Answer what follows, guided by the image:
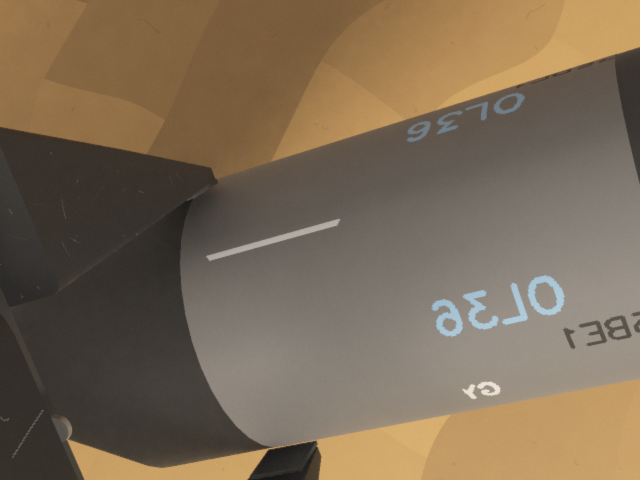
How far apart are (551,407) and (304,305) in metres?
0.159

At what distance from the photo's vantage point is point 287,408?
246 mm

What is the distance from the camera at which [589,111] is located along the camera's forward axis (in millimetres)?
214

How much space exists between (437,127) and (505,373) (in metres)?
0.059

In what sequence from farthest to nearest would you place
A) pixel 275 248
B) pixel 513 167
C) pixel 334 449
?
pixel 334 449, pixel 275 248, pixel 513 167

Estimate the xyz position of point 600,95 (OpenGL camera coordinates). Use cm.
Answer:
(6.0, 3.1, -21.6)

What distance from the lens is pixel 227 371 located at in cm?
24.4

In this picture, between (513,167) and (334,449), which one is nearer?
(513,167)

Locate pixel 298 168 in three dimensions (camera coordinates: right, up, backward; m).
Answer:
(-0.005, 0.018, -0.250)

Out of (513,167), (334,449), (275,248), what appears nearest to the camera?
(513,167)

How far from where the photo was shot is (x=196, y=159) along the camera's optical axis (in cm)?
36.6

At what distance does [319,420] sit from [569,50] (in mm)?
190

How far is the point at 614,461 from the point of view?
0.357 m

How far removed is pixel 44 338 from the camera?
268mm

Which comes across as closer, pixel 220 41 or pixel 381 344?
pixel 381 344

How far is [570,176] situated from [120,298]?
4.54 inches

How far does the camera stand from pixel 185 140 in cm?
36.7

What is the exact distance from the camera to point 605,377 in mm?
228

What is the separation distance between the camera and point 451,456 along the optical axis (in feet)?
1.171

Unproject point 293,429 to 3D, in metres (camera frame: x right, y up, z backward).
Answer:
(-0.007, -0.048, -0.253)

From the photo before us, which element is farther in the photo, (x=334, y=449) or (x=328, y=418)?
(x=334, y=449)

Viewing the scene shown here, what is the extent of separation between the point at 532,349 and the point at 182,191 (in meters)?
0.088
